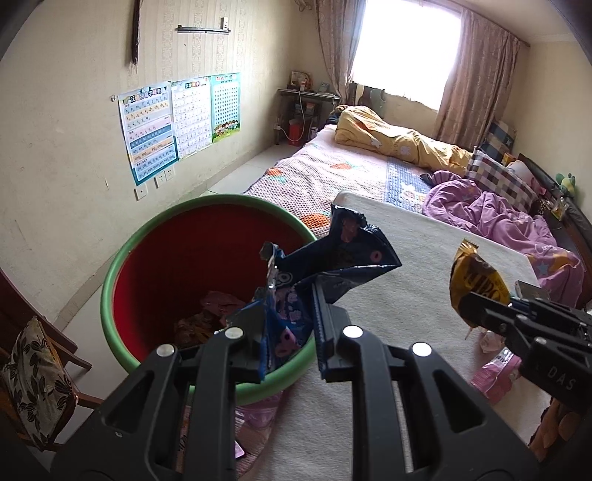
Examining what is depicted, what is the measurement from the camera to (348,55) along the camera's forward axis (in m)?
2.024

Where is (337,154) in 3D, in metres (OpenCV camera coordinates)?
(0.293, -0.526, 1.466)

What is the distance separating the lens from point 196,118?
141.0 centimetres

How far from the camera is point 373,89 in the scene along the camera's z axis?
221.8cm

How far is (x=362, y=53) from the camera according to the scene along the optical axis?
6.607ft

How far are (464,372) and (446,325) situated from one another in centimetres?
7.5

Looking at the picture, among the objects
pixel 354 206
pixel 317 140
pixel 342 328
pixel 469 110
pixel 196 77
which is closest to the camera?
pixel 342 328

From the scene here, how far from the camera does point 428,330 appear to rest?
229 millimetres

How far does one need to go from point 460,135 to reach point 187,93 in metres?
2.879

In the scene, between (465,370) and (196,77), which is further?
(196,77)

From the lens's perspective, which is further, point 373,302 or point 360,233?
point 373,302

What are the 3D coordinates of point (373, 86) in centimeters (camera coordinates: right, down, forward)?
(96.6, -177.0, 223.3)

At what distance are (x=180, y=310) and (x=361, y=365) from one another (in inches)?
13.25

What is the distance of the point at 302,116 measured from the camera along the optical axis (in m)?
2.619

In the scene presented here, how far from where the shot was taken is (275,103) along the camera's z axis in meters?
2.392

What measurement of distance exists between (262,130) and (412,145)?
1.621 metres

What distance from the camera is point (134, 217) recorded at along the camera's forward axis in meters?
1.206

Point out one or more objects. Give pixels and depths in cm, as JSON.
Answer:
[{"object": "bed", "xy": [352, 167], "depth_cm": 134.5}, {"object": "desk", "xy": [414, 296], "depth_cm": 26.8}]
